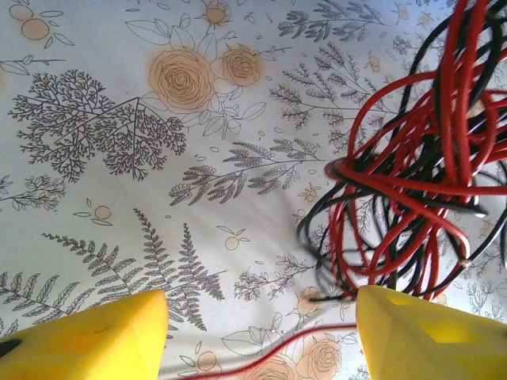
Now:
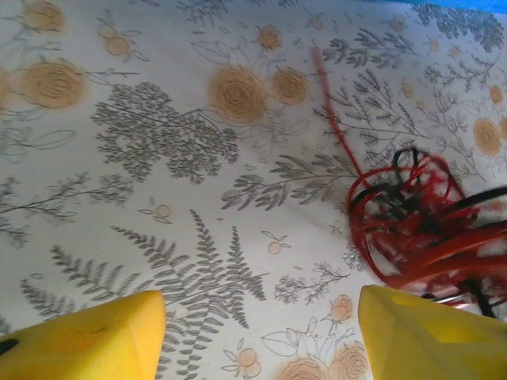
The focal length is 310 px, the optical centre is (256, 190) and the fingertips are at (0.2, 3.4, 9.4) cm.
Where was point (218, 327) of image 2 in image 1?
[172, 332]
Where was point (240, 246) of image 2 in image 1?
[193, 244]
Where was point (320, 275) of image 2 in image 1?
[284, 268]
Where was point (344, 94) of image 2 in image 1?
[305, 72]
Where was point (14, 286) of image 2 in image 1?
out of view
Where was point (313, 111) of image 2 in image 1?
[269, 92]
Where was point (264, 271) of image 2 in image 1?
[221, 268]
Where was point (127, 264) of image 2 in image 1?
[63, 273]
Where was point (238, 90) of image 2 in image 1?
[183, 73]
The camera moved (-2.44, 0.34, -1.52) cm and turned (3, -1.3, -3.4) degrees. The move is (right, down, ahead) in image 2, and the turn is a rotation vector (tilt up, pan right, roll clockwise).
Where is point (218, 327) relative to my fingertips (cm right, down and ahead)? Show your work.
Match in image 1: (172, 332)
Lens distortion: small
With the camera's turn undone = (172, 332) rotated by (-3, 1.3, 3.4) degrees = (169, 346)
Shift in x = 169 - 218 = -49 px
Pixels from centre = 169 - 256 = -87 px
Depth = (focal length * move right - pixels from centre * move ahead) / shift = (310 * (-2.44) - (-87) * (-1.52)) / (-49) = (-756.4 - 132.24) / (-49) = -888.64 / (-49) = 18.1 cm
Right of the camera = (x - centre x) * depth / focal length = (218 - 256) * 18.1 / 310 = -2.2 cm
Down from the camera = (y - centre y) * depth / focal length = (327 - 190) * 18.1 / 310 = 8.0 cm
Offset = (right, down, depth) - fingertips = (-2.2, 8.0, 18.1) - (0.2, 3.4, 9.4) = (-2.4, 4.6, 8.7) cm
Is that point where the fingertips would close? no
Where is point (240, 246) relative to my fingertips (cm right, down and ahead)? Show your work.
Match in image 1: (193, 244)
Lens distortion: small
With the camera's turn undone = (193, 244) rotated by (-3, 1.3, 3.4) degrees = (196, 257)
Shift in x = 196 - 240 = -44 px
Pixels from centre = 196 - 256 = -60 px
Depth = (focal length * move right - pixels from centre * move ahead) / shift = (310 * (-2.44) - (-60) * (-1.52)) / (-44) = (-756.4 - 91.2) / (-44) = -847.6 / (-44) = 19.3 cm
Right of the camera = (x - centre x) * depth / focal length = (240 - 256) * 19.3 / 310 = -1.0 cm
Down from the camera = (y - centre y) * depth / focal length = (246 - 190) * 19.3 / 310 = 3.5 cm
Offset = (right, down, depth) - fingertips = (-1.0, 3.5, 19.3) - (0.2, 3.4, 9.4) = (-1.2, 0.1, 9.9) cm
Is that point where the fingertips would close? no
